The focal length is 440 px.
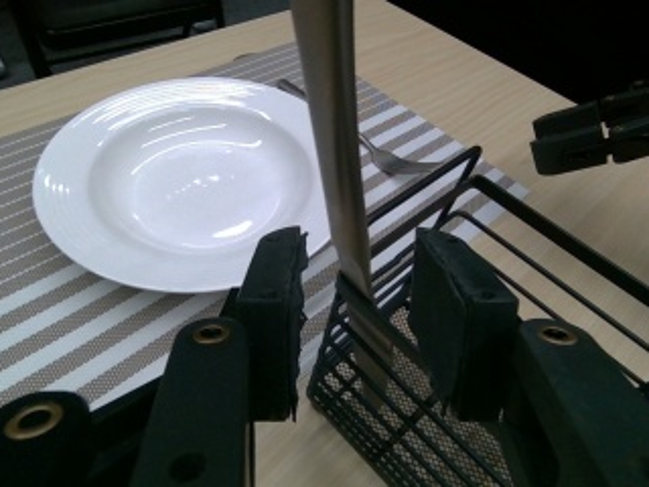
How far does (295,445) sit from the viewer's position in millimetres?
226

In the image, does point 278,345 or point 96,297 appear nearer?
point 278,345

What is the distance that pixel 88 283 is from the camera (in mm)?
272

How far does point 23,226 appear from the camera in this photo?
11.55 inches

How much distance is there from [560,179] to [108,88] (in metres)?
0.418

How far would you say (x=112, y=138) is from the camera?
1.045ft

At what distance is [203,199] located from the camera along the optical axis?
0.318 metres

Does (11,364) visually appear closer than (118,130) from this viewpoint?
Yes

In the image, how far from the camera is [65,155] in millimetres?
294

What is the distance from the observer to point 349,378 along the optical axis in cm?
22.8

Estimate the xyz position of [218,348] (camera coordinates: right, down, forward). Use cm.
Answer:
(-1.7, 1.7, 7.1)

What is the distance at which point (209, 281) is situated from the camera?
24.4 centimetres

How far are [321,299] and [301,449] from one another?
3.62 inches

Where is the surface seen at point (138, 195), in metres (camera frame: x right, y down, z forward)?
(-0.132, -0.034, 0.312)

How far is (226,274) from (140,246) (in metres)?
0.062

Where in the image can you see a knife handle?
[335,143]

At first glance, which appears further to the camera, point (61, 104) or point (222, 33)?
point (222, 33)
